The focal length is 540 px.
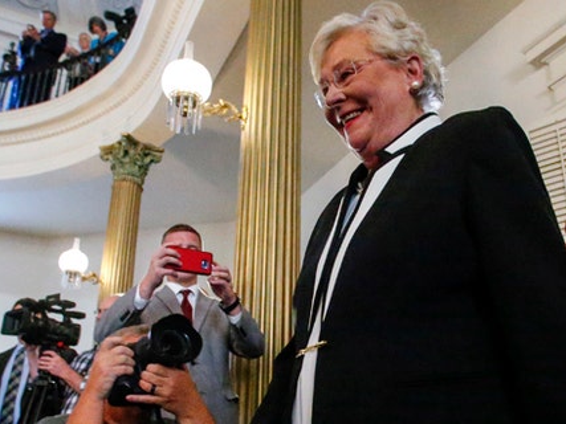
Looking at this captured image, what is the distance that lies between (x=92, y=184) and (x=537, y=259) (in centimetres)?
753

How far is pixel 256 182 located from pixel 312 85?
2764mm

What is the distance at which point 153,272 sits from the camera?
76.2 inches

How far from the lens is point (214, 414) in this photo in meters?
1.96

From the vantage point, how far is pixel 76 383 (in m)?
2.60

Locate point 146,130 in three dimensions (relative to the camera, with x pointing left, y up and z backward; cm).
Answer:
(157, 94, -614)

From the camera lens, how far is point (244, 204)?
257cm

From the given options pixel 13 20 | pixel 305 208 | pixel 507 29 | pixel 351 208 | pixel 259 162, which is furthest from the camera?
pixel 13 20

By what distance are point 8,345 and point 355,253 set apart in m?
10.2

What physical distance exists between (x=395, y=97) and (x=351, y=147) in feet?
0.46

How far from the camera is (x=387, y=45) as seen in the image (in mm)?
1189

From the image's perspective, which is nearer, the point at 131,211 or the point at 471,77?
the point at 471,77

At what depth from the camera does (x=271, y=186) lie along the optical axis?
2539mm

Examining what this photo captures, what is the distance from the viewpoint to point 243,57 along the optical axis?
5066 millimetres

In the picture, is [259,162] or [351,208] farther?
[259,162]

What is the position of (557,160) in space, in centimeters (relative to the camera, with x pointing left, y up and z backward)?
(-174, 32, -365)

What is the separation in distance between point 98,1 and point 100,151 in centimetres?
616

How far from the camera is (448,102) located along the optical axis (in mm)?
4805

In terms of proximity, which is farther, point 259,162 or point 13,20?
point 13,20

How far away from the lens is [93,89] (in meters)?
6.74

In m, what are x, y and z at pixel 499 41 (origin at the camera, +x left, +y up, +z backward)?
(-1.67, 1.32, -4.42)

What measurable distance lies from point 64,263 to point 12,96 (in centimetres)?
358

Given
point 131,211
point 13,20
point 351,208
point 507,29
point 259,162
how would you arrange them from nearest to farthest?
point 351,208
point 259,162
point 507,29
point 131,211
point 13,20
